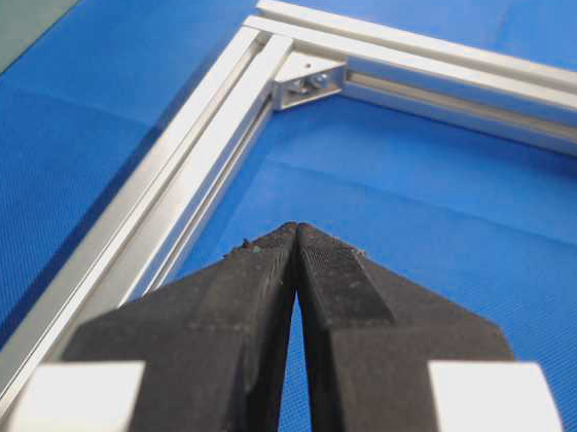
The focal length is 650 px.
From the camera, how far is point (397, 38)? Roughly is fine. Approximately 34 centimetres.
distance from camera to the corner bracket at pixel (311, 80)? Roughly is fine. Approximately 33 centimetres.
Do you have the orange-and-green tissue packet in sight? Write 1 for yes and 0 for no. 0
